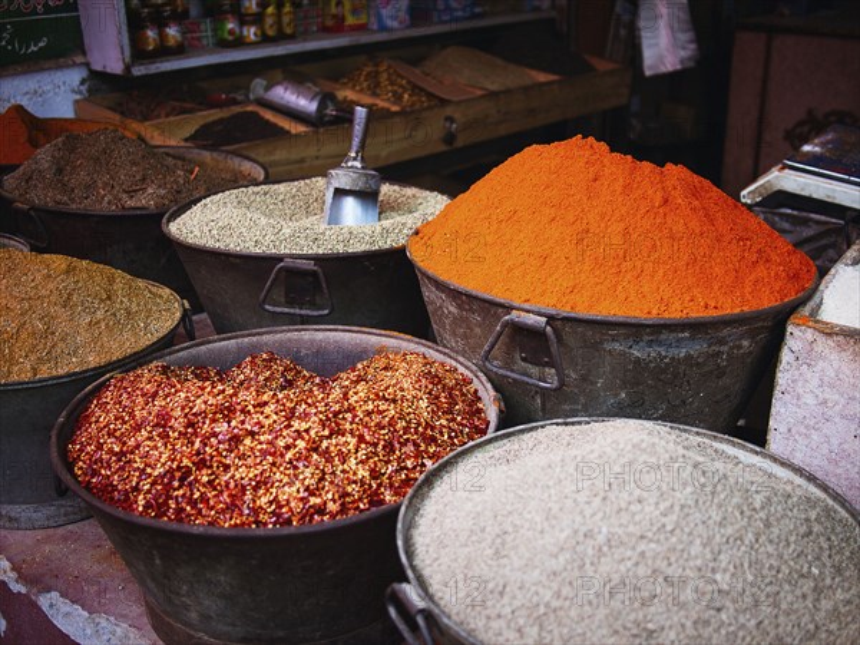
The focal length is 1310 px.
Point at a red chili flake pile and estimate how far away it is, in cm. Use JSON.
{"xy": [271, 437], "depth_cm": 141.0}
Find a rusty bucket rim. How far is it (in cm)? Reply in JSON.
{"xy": [248, 532], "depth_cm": 128.5}
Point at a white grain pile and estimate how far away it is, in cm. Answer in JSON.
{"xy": [301, 221], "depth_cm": 191.3}
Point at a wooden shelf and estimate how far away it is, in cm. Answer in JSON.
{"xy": [122, 60], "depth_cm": 256.5}
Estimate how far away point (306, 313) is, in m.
1.74
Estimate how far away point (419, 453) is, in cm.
142.6
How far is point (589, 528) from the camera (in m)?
1.25
